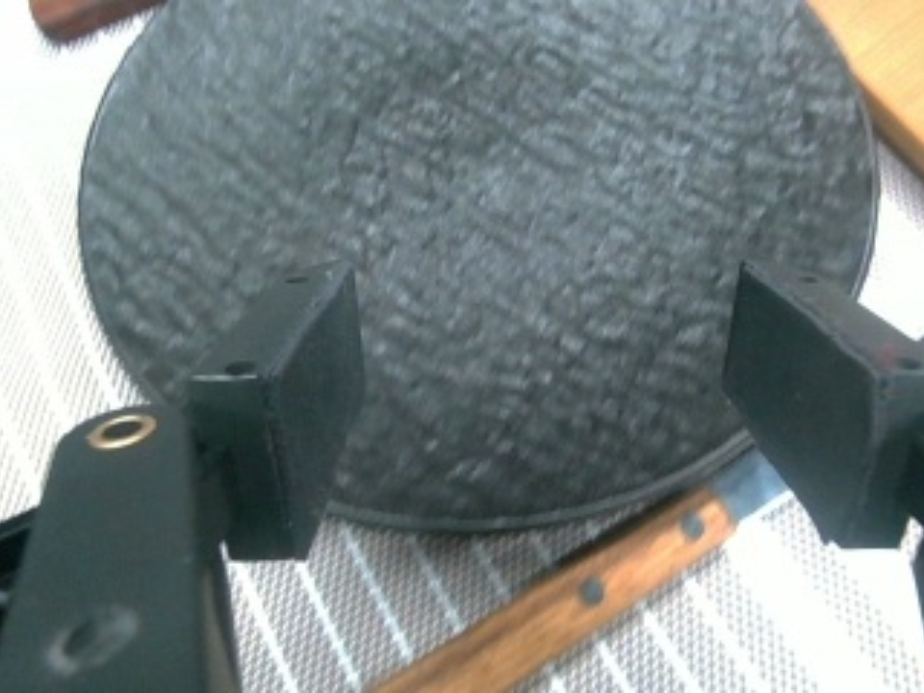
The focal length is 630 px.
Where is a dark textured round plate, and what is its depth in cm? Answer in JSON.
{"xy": [550, 154], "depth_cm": 22.2}
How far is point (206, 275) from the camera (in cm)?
19.9
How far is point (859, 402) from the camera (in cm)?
8.1
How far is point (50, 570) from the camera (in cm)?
5.5
